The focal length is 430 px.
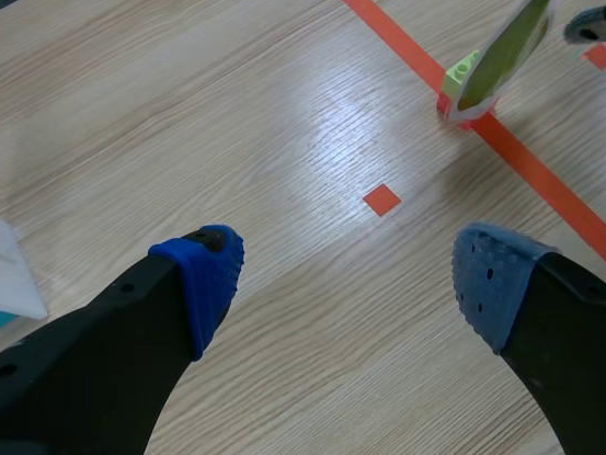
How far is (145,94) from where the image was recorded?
36.4 centimetres

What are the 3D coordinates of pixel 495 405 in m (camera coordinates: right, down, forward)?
(0.116, 0.107, 0.254)

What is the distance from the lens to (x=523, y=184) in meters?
0.296

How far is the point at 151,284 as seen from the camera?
9.2 cm

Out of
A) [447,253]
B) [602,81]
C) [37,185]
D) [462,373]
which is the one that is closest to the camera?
[462,373]

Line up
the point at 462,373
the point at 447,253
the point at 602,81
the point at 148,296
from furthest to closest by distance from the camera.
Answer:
the point at 602,81 > the point at 447,253 > the point at 462,373 > the point at 148,296

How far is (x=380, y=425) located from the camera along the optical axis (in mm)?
258

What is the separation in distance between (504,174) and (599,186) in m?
0.063

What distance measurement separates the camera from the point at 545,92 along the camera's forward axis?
31.7 cm

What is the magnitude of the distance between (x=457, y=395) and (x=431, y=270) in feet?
0.258

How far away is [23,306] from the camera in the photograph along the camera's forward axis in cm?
28.3

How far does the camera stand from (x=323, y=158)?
0.322m

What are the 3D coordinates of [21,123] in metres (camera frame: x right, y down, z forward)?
(-0.240, -0.089, 0.370)

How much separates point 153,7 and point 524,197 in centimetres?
35.8

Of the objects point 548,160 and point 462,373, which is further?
point 548,160

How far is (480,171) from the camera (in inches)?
11.94

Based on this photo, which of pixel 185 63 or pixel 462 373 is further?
pixel 185 63

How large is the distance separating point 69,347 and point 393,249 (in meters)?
0.244

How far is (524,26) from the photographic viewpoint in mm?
235

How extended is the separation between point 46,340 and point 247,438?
22.4 cm

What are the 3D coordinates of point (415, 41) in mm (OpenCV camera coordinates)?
(92, -152, 347)

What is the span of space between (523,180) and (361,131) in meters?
0.121

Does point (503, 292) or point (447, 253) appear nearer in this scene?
point (503, 292)
